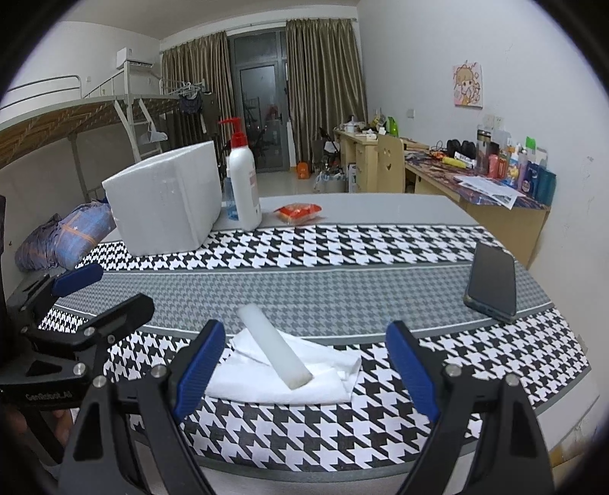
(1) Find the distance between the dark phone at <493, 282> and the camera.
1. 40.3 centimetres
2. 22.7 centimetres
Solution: 2
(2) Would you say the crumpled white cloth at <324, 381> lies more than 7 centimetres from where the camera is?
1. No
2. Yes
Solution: 2
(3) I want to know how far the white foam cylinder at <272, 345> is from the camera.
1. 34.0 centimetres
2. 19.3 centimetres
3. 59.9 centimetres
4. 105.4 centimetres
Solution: 2
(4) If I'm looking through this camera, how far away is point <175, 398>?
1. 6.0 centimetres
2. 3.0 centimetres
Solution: 1
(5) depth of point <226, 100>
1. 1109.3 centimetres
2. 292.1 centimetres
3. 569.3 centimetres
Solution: 2
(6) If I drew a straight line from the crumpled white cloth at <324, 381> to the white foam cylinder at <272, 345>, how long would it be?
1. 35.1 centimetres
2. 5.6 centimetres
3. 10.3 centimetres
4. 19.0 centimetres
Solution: 2
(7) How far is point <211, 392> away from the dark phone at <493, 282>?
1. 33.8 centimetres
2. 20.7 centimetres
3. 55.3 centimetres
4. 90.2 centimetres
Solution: 1
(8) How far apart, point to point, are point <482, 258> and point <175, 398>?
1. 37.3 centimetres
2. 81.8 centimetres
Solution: 1
